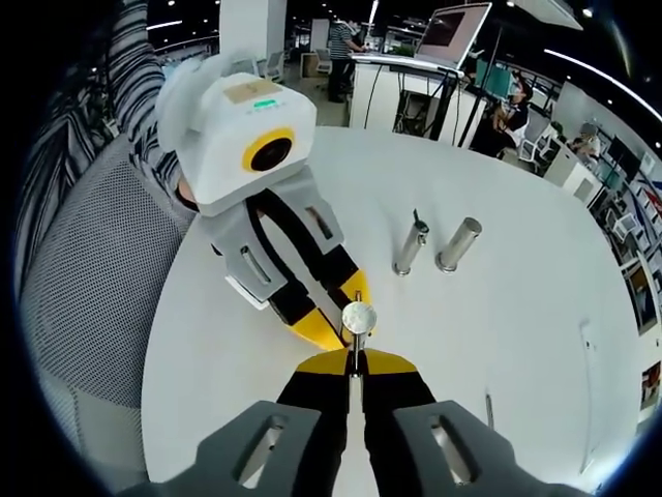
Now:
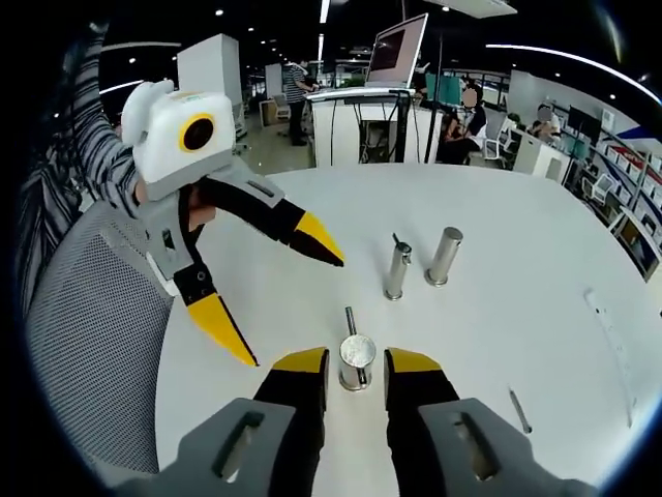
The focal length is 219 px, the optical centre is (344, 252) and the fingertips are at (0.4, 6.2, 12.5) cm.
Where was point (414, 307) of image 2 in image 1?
[419, 286]
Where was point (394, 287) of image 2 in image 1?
[404, 262]
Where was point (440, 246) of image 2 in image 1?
[457, 234]
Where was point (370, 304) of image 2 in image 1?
[378, 273]
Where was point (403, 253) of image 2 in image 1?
[420, 232]
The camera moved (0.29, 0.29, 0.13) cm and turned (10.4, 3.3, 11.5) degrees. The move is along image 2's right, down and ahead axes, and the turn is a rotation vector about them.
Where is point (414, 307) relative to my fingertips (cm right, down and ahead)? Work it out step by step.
Same point in image 1: (419, 286)
Lens distortion: small
With the camera's turn undone = (419, 286) rotated by (-10.4, -3.3, -11.5) degrees = (417, 312)
Disparity in y = 312 - 307 = 5 px, too small to triangulate
Depth by eye ≈ 20.0 cm
Right of the camera ≈ 6.8 cm
Down from the camera ≈ 5.2 cm
Offset = (right, down, depth) - fingertips = (6.8, 5.2, 20.0) - (0.4, 6.2, 12.5) = (6.4, -1.0, 7.5) cm
If I closed now, would that point be between the fingertips? no
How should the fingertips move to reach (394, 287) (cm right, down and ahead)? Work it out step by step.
Same point in image 1: (404, 262)
Lens distortion: small
With the camera's turn undone = (404, 262) rotated by (-10.4, -3.3, -11.5) degrees = (397, 291)
Disparity in y = 291 - 287 = 4 px, too small to triangulate
Depth by eye ≈ 19.4 cm
Right of the camera ≈ 4.6 cm
Down from the camera ≈ 3.1 cm
Offset = (right, down, depth) - fingertips = (4.6, 3.1, 19.4) - (0.4, 6.2, 12.5) = (4.2, -3.1, 6.9) cm
If I closed now, would that point be between the fingertips? no
